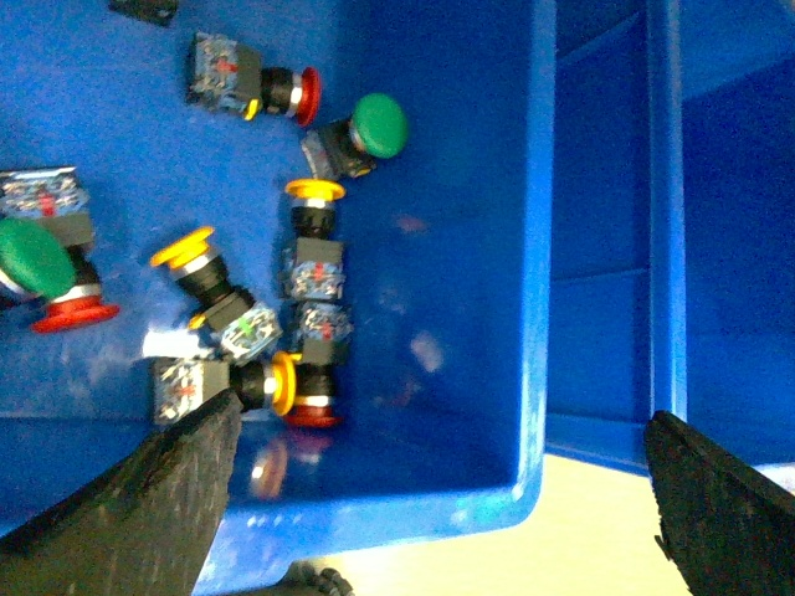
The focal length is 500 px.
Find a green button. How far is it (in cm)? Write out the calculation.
Pixel: (379, 118)
Endpoints: (366, 96), (397, 154)
Size in pixels = sqrt((397 - 366)**2 + (154 - 96)**2) = 66 px
Physical size ~ 3.9 cm
Distance from the camera = focal length * physical size / size in pixels = 500 * 3.9 / 66 = 29.5 cm
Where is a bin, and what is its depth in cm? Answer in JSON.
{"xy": [119, 93], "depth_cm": 29.0}
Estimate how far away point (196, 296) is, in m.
0.282
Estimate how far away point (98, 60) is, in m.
0.285
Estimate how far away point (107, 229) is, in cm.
27.2
